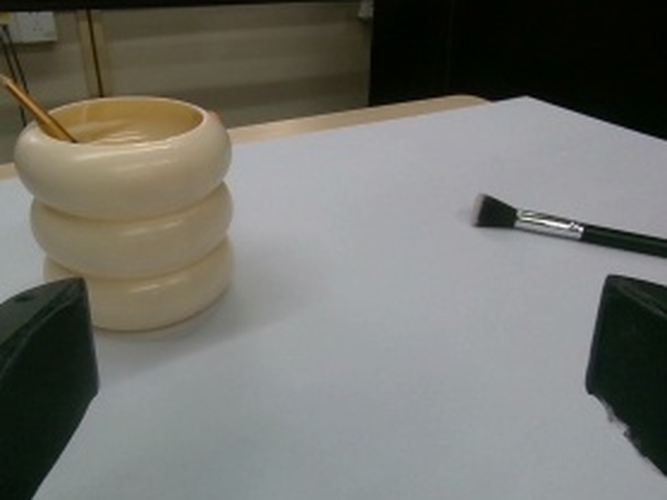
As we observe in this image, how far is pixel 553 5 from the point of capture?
124.4cm

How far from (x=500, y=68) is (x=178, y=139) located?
4.477 ft

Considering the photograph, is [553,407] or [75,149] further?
[553,407]

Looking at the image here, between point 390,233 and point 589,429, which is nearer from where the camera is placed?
point 589,429

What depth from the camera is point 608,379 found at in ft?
0.273

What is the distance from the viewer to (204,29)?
60.43 inches

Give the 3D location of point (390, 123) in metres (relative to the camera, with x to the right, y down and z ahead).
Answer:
(0.063, -0.142, 0.592)

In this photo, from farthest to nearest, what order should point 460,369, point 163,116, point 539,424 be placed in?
point 163,116, point 460,369, point 539,424

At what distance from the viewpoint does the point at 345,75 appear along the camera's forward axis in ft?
6.374

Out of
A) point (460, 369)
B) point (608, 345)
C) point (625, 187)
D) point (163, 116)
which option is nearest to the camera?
point (608, 345)

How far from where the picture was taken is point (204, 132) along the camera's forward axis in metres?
0.244

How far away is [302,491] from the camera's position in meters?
0.196

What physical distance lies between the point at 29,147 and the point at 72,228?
40mm

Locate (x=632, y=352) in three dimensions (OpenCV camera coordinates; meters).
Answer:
(0.043, 0.015, 0.078)

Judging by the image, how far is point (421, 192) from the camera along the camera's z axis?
0.439 m

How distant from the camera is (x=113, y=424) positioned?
0.213 meters

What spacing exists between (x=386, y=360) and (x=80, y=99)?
4.659 ft

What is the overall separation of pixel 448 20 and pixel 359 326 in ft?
4.746

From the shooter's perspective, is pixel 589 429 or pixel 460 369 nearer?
pixel 589 429

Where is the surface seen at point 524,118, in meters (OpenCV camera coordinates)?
(0.223, -0.155, 0.635)

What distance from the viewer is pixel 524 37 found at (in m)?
1.330

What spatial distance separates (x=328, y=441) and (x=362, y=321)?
8.3 cm

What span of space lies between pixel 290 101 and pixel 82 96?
71.5 centimetres
